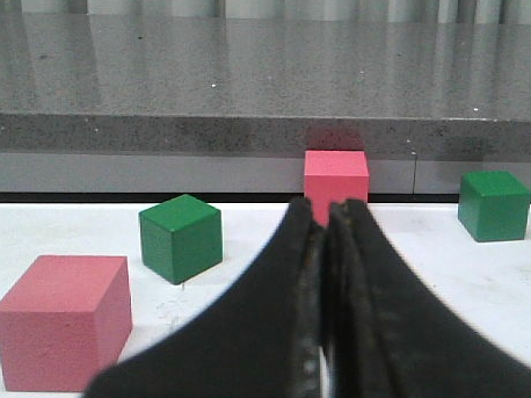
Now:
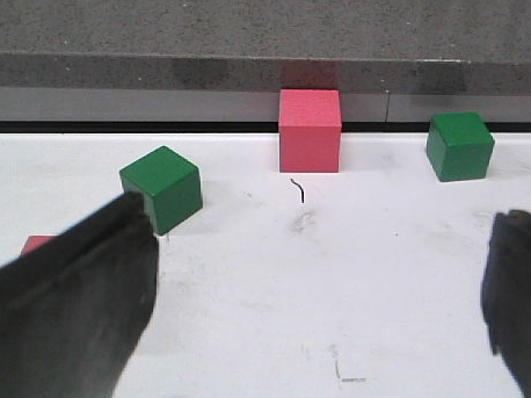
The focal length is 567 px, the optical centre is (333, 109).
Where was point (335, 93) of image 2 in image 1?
[361, 153]
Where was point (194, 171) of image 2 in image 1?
[216, 213]
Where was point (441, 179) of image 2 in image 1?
[477, 239]
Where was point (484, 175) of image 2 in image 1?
[522, 237]
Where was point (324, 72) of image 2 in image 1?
[349, 132]
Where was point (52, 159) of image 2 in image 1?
[68, 222]
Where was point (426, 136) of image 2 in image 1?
[456, 205]
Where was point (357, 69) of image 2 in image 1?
[383, 128]
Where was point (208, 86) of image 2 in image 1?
[232, 149]
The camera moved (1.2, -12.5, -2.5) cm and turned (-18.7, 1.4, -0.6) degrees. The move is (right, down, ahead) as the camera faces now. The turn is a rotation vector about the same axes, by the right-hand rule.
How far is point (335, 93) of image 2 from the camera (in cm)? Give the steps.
In image 1: (361, 153)
Lens distortion: small
Without the rotation = (361, 153) rotated by (18.7, -1.4, 0.6) degrees = (348, -35)
Shift in y = -35 - 93 = -128 px
Pixels from centre = -35 - 109 = -144 px
Depth = (focal length * move down - pixels from centre * move ahead) / shift = (567 * (-12.5) - (-144) * (-2.5)) / (-128) = (-7087.5 - 360) / (-128) = -7447.5 / (-128) = 58.2 cm
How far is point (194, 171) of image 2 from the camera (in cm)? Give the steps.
In image 1: (216, 213)
Lens distortion: small
Without the rotation = (216, 213) rotated by (18.7, -1.4, 0.6) degrees = (202, 25)
Shift in y = 25 - 171 = -146 px
Pixels from centre = 25 - 109 = -84 px
Depth = (focal length * move down - pixels from centre * move ahead) / shift = (567 * (-12.5) - (-84) * (-2.5)) / (-146) = (-7087.5 - 210) / (-146) = -7297.5 / (-146) = 50.0 cm
